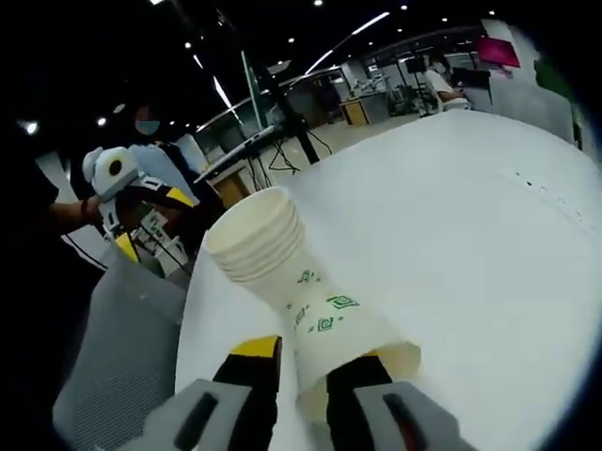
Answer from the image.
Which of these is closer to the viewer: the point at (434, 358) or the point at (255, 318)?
The point at (434, 358).
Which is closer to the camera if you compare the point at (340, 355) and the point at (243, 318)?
The point at (340, 355).
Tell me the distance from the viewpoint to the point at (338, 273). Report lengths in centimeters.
21.3 cm.
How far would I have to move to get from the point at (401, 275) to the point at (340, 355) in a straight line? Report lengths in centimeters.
13.1 cm.
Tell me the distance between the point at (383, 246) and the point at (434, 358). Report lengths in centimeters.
13.6 cm.
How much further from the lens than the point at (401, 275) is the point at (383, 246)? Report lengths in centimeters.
3.9 cm.
